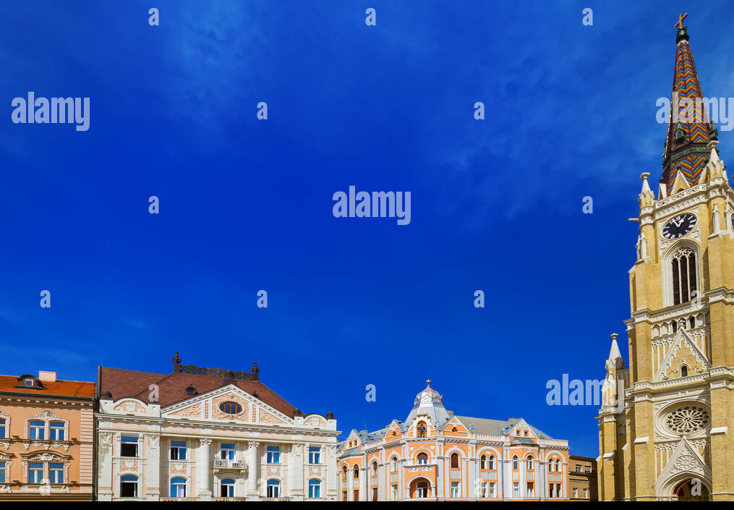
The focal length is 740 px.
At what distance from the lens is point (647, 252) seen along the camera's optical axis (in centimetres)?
6953

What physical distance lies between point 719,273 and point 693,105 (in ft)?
72.2

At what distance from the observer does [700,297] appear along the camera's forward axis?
6416cm

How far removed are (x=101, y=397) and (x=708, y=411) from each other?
4706 cm

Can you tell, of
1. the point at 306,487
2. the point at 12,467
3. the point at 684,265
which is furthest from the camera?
the point at 684,265

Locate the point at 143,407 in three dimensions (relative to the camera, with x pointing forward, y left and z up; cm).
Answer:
(5059, 1525, -1040)

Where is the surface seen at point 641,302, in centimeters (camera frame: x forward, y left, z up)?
(6814, -2539, -434)

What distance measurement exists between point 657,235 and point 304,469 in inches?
1565

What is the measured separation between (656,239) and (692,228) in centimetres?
375

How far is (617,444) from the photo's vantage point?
223 ft

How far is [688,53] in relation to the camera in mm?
78080

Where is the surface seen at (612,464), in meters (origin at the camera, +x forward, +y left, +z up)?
(67.41, -22.42, -19.11)

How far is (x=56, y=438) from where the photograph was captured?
153 feet

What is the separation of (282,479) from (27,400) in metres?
18.8

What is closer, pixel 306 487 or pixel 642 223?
pixel 306 487

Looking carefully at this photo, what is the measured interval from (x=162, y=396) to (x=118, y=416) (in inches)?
191

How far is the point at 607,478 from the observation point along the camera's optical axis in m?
67.4

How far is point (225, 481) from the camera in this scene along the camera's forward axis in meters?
52.6

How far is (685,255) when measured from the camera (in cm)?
6721

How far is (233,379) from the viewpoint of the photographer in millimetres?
58138

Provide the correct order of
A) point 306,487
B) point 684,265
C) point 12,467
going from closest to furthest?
point 12,467, point 306,487, point 684,265

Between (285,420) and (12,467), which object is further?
(285,420)

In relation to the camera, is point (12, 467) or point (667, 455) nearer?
point (12, 467)
